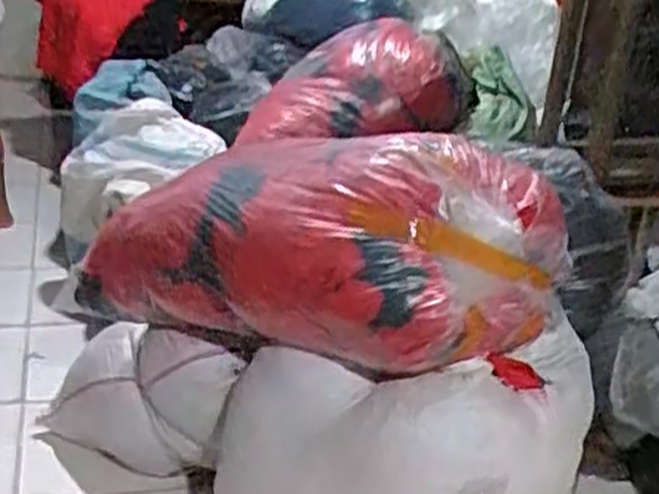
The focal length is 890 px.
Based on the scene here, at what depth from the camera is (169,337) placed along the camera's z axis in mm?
2019

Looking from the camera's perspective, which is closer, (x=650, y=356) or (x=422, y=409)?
(x=422, y=409)

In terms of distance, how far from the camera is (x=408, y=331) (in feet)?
4.869

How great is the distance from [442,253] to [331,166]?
305 millimetres

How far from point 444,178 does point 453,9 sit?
1280mm

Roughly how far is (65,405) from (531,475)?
4.168ft

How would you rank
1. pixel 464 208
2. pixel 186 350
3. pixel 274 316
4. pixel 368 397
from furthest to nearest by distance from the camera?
pixel 186 350
pixel 274 316
pixel 368 397
pixel 464 208

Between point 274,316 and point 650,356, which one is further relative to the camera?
point 650,356

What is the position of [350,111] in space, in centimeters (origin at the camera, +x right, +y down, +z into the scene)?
(6.1, -38.8, 253.4)

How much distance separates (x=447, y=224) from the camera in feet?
4.720

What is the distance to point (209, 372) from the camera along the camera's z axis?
6.360 ft

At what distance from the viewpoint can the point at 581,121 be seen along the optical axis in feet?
8.188

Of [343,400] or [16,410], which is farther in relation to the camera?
[16,410]

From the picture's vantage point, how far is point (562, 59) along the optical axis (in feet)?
7.365

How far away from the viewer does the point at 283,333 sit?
173.7cm

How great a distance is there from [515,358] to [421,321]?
0.231 meters

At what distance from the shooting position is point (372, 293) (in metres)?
1.506

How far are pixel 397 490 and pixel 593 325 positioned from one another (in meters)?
0.728

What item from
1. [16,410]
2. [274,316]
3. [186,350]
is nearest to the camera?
[274,316]

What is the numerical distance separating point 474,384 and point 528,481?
18.4 cm

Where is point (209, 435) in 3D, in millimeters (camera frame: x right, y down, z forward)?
(-267, 421, 1977)

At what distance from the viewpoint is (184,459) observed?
2.095m

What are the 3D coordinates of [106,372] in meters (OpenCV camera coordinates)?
(-0.552, 0.312, 2.198)
